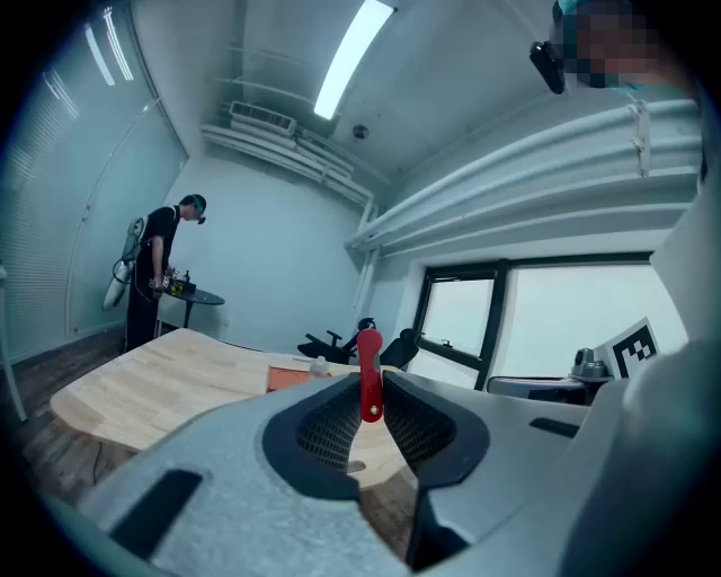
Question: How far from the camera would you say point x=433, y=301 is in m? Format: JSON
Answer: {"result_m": 1.88}

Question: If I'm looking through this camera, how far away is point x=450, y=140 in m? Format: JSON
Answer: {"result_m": 1.53}

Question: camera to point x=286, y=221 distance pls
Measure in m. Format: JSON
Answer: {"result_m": 2.23}

